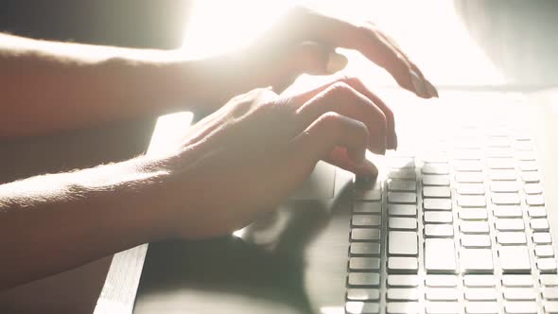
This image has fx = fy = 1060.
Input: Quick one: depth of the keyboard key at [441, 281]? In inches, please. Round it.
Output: 19
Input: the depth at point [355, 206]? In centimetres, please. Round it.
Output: 54
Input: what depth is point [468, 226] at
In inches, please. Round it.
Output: 20
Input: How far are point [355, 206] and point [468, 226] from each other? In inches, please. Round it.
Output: 2
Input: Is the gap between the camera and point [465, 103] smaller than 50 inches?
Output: Yep
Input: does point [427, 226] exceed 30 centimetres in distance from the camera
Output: Yep
